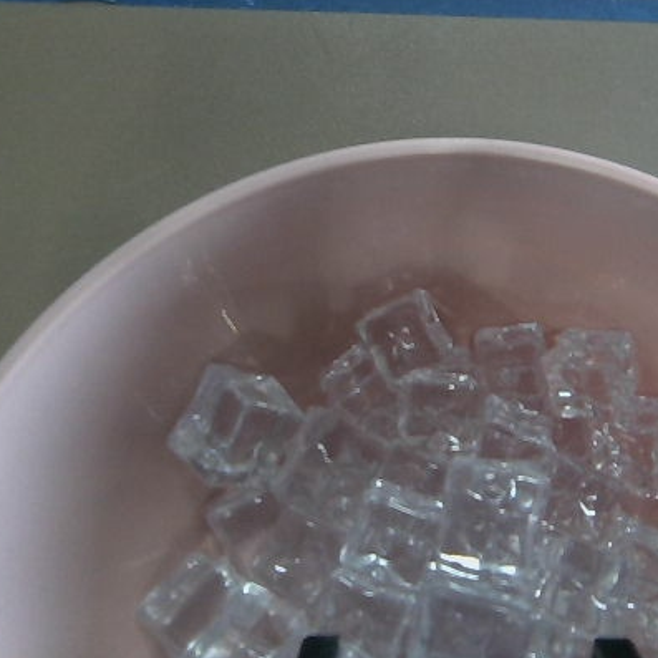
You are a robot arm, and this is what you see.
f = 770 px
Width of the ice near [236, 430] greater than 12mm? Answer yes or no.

yes

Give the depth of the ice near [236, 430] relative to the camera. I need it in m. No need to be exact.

I'd say 0.20m.

